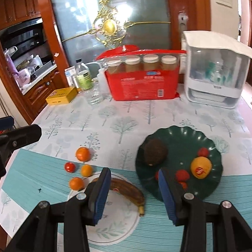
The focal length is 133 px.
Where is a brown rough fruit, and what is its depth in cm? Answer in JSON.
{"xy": [154, 153], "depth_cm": 32.5}
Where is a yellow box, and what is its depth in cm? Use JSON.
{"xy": [61, 96], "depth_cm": 61.9}
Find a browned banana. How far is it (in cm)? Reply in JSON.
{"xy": [128, 190], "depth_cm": 28.9}
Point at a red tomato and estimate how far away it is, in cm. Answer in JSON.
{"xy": [69, 167], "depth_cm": 35.5}
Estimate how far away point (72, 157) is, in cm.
40.6
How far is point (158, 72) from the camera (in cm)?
44.1
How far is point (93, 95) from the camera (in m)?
0.577
